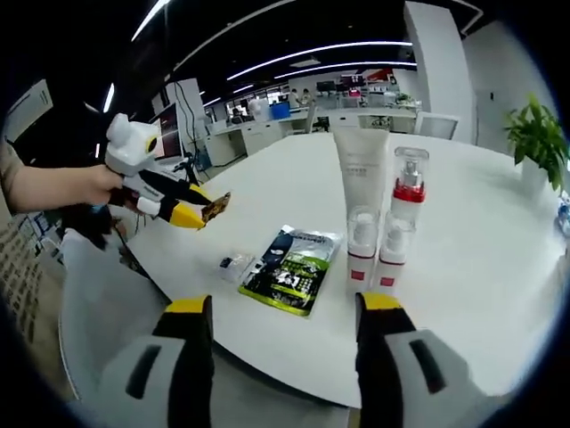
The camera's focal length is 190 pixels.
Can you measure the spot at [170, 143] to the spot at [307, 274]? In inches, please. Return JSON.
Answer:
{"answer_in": 29}
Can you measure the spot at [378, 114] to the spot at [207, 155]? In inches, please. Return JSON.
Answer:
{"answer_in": 135}
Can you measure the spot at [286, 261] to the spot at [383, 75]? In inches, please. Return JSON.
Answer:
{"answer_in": 229}
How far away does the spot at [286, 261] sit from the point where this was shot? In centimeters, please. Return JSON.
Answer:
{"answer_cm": 29}
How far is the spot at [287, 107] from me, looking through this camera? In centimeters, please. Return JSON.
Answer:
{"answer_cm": 275}
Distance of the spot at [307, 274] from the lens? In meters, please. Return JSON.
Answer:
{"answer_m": 0.26}
